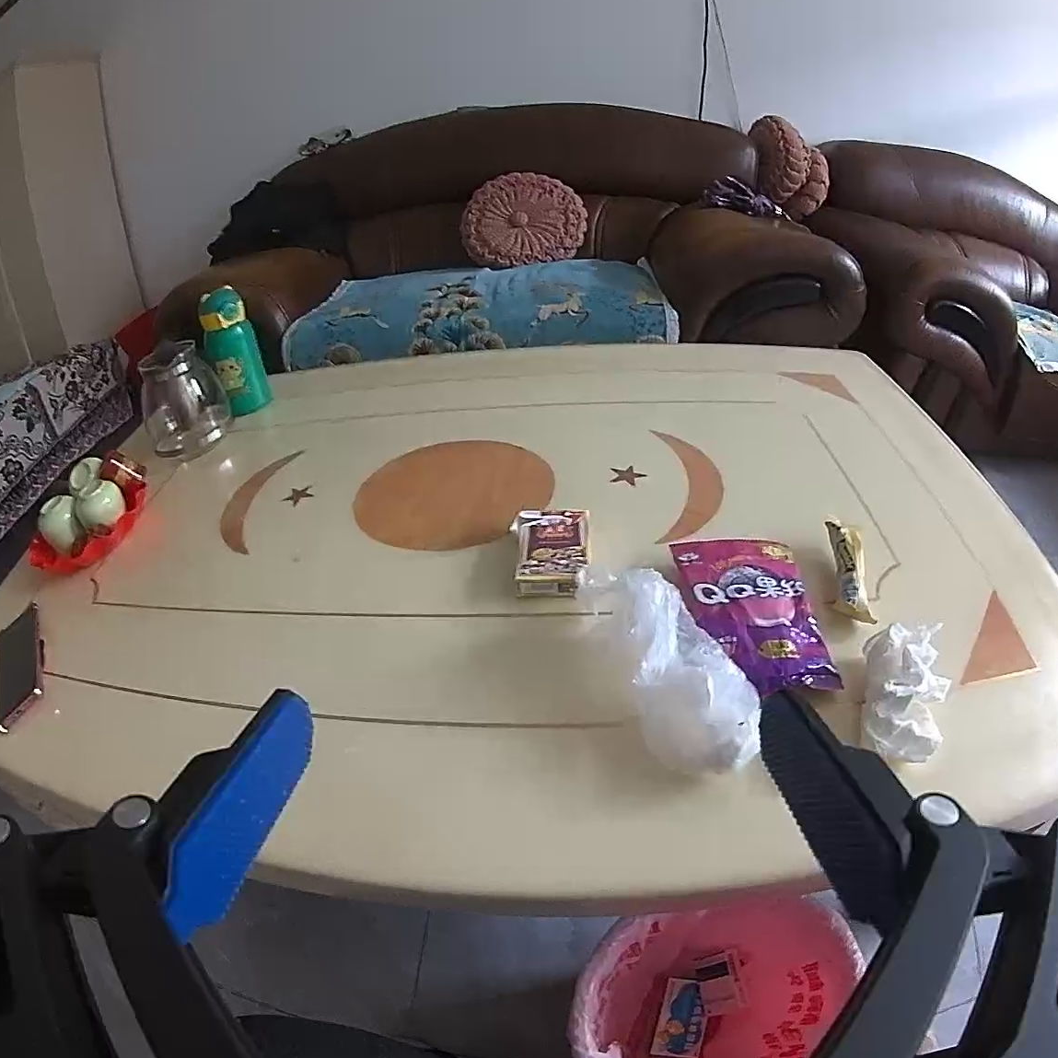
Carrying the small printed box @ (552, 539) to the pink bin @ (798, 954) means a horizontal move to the right in the frame.
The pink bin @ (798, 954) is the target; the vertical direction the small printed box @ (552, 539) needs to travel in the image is down.
